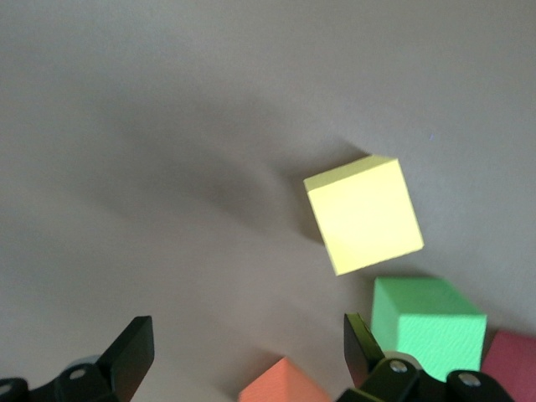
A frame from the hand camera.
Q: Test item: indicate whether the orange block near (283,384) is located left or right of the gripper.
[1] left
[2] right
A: [2]
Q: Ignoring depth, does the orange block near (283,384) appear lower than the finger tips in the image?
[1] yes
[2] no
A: [1]
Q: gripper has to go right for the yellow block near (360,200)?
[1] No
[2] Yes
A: [2]
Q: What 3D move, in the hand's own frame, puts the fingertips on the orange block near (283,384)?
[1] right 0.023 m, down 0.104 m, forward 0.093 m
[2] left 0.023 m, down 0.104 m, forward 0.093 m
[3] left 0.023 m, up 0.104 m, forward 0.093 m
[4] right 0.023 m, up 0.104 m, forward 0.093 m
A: [1]
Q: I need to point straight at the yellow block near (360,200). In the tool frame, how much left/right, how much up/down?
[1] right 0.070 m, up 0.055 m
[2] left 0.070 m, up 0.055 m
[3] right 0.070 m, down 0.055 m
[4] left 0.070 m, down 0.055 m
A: [1]
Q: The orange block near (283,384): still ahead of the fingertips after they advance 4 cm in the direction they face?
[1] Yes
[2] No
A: [1]
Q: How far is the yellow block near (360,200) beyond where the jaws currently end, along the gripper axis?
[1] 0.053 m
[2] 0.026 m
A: [1]
